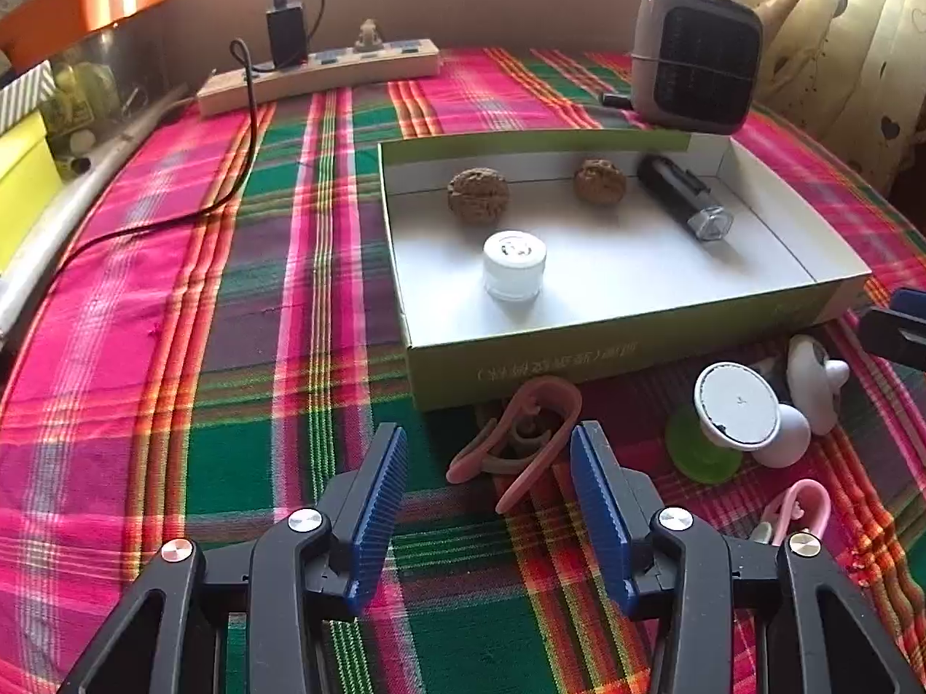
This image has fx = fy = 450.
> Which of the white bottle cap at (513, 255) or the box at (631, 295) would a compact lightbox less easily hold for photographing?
the box
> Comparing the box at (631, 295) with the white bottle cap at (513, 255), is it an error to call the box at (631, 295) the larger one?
no
